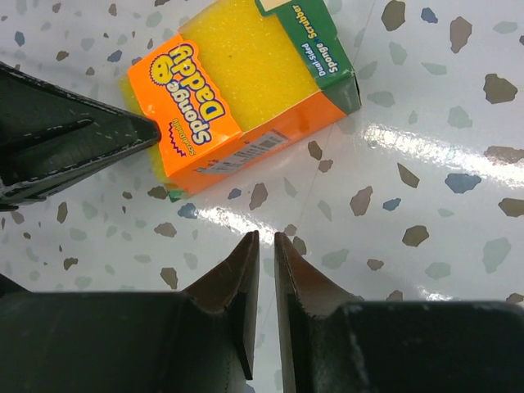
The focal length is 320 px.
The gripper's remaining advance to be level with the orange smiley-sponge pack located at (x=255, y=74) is 7.1 cm.
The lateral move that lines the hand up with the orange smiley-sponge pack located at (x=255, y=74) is 0.5 cm left.
